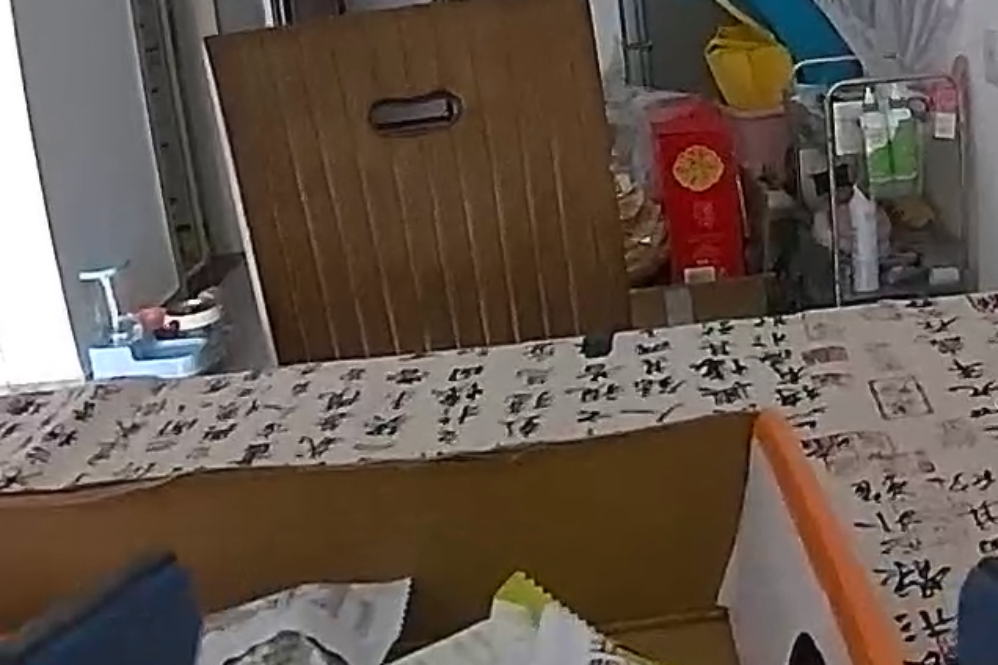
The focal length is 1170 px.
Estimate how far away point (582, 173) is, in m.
1.191
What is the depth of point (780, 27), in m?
2.590
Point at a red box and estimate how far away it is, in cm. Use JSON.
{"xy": [688, 137], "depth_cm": 192.0}
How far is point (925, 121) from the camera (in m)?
1.957
